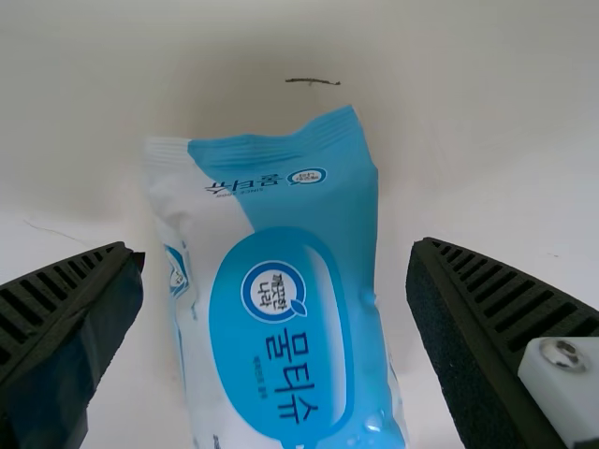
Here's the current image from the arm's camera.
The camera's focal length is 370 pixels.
At what distance from the camera does the spot at pixel column 105, row 191 appear?
Answer:
152 mm
What's the distance between the wipes pack at column 282, row 347 and the spot at pixel column 279, row 405?
Answer:
22 mm
Is the wipes pack at column 282, row 347 in excess of 90 mm from the lens?
Answer:
yep
Is the spot at pixel column 91, row 19 less than 70 mm away from where the picture was taken?
Answer:
nope
